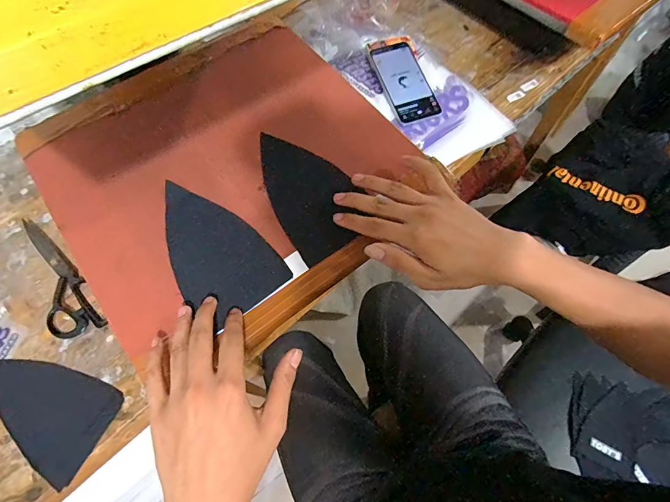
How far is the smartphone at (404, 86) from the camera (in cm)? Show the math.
Edges: (384, 40), (421, 119)
True span parallel to the image plane: about 15.3 cm
Span in the image = sqrt((421 - 384)^2 + (119 - 40)^2) = 87 px
Focal length: about 370 px
Depth = focal length * true span / span in the image = 370 * 15.3 / 87 = 65.1 cm
